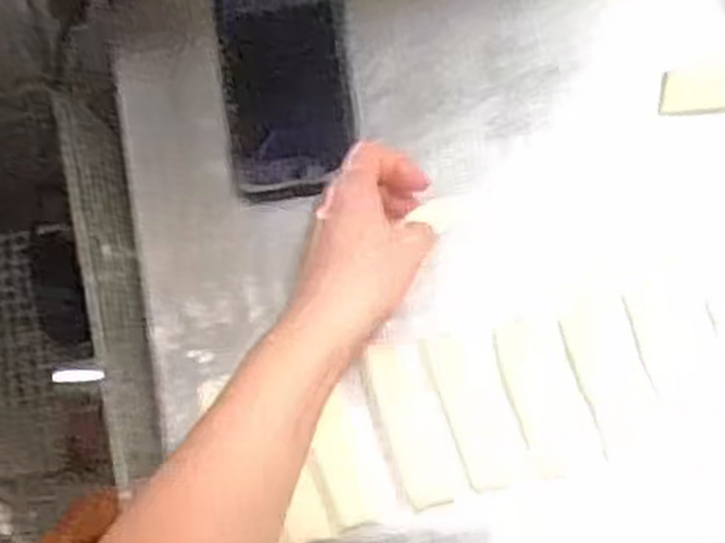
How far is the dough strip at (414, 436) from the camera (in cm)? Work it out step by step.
Edge pixels: (388, 343), (439, 505)
True size ≈ 10.0 cm
Size in the image = √((439 − 388)² + (505 − 343)²) = 170 px
Focal length ≈ 910 px
Distance from the camera = focal length × true size / size in the image = 910 × 10.0 / 170 = 53.5 cm
